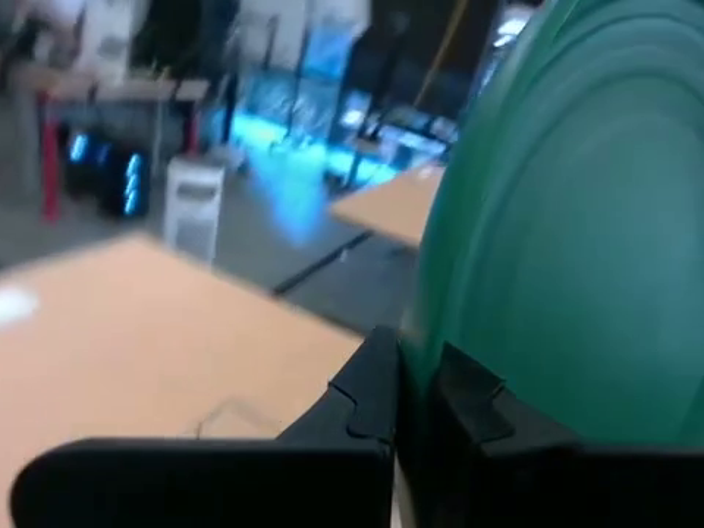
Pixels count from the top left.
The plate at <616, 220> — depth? approximately 0.13 metres
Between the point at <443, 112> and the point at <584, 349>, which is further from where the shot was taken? the point at <443, 112>
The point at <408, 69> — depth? approximately 3.87 metres
